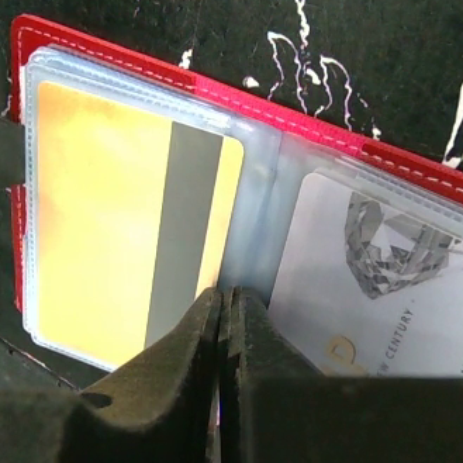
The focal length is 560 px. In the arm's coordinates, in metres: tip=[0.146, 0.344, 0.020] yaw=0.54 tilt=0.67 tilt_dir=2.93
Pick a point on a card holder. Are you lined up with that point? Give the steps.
Card holder: pixel (386, 272)
Going straight down, the gripper lands at: (235, 286)
Offset right in the image ≈ 0.043 m
Offset up in the image ≈ 0.019 m
Image right, in the arm's axes = (cos(yaw), sin(yaw)) = (cos(0.54), sin(0.54)) = (0.858, 0.514)
Image up, in the arm's axes = (-sin(yaw), cos(yaw)) = (-0.514, 0.858)
Move = offset right × image right + offset up × image up = 0.043 × (0.858, 0.514) + 0.019 × (-0.514, 0.858) = (0.027, 0.038) m
New position = tip + move = (0.146, 0.344) + (0.027, 0.038) = (0.173, 0.382) m
Distance to move = √(0.027² + 0.038²) = 0.047 m
Lined up (within 0.02 m)? 0.047 ≥ 0.02, so no
